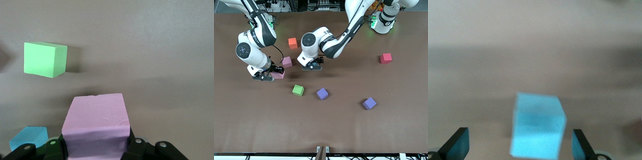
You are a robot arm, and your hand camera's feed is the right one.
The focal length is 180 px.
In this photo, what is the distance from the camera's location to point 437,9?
22.1cm

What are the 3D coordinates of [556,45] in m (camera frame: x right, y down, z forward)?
(0.030, -0.048, 0.240)

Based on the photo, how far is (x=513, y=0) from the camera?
22.0 centimetres

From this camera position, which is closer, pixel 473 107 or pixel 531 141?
pixel 531 141

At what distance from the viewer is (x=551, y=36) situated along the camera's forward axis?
23.6 cm

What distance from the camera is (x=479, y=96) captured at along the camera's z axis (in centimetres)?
26.0

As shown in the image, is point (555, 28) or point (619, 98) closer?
point (555, 28)

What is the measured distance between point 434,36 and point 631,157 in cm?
36.0

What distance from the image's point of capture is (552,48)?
0.241 metres

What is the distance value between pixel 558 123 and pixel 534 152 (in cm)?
5.0

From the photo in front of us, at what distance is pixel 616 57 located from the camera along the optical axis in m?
0.248

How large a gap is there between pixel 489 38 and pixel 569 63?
0.115 m

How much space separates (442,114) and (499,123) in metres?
0.088

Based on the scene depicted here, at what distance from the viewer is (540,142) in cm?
21.7

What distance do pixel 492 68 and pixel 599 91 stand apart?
160 millimetres

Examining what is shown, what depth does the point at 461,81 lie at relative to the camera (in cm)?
25.2

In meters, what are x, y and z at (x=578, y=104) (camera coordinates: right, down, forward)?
(0.065, 0.037, 0.269)

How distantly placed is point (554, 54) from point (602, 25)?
74 mm

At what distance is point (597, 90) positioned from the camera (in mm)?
262

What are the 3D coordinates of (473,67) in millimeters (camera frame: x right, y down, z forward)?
(-88, -18, 246)

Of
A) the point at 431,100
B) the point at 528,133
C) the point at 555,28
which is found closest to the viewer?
the point at 528,133

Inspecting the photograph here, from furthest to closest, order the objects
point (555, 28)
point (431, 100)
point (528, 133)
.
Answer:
point (431, 100), point (555, 28), point (528, 133)

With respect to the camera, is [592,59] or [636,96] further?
[636,96]
